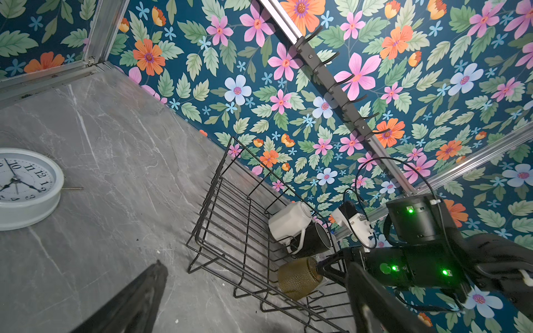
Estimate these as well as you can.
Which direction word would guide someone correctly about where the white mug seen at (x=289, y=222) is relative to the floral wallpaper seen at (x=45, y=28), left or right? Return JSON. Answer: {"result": "right"}
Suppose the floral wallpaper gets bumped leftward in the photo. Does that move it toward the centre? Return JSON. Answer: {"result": "no"}
